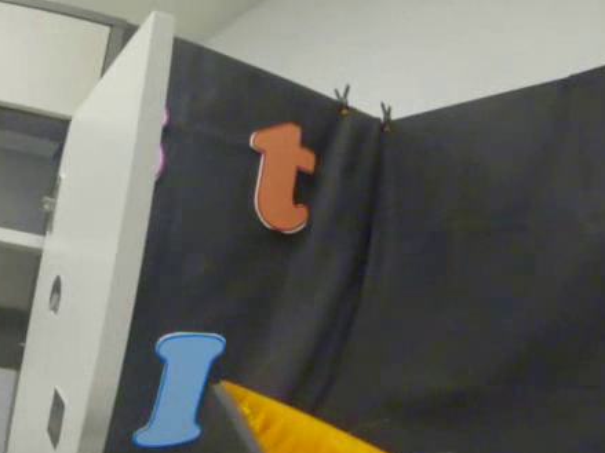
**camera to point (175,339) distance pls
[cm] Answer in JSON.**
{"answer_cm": 82.2}

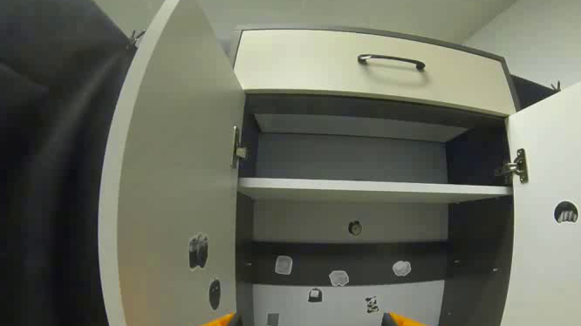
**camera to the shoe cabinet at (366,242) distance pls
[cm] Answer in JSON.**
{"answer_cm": 63.0}

